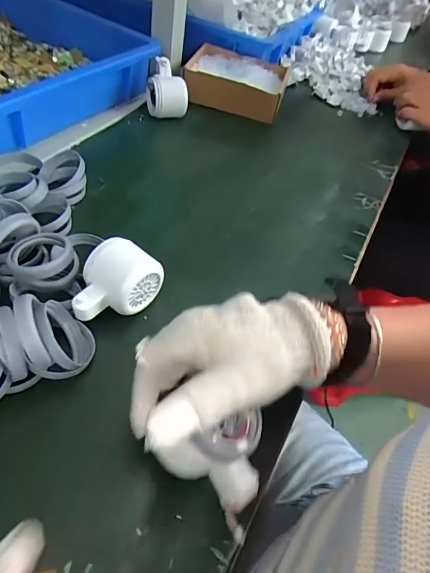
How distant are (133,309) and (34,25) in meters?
0.713

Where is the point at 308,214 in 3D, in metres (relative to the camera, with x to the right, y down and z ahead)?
(0.125, -0.095, 0.544)

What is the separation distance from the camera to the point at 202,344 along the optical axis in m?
0.260

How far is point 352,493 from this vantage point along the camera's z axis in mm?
308

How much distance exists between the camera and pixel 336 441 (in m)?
0.506

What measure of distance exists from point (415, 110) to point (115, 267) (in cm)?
63.7

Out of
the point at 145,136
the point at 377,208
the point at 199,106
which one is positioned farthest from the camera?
the point at 199,106

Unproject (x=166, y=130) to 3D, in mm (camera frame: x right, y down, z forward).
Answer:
(-79, -252, 664)

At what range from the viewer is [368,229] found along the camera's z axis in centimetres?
53.8

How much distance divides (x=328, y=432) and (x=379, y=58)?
1.157 meters

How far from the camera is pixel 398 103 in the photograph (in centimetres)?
76.6

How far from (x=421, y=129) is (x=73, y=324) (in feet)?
2.276

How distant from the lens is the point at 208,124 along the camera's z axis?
2.270 ft

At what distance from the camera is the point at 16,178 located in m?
0.470

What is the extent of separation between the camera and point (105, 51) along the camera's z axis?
2.450 feet

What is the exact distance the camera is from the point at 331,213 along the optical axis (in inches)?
21.77

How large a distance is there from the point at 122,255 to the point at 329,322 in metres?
0.191

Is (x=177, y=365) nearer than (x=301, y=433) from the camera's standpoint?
Yes

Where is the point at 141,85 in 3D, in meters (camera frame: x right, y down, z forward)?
(-0.124, -0.337, 0.690)

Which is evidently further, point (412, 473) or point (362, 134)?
point (362, 134)

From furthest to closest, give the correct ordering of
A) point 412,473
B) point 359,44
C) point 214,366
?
1. point 359,44
2. point 214,366
3. point 412,473

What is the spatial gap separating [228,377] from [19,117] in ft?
1.470
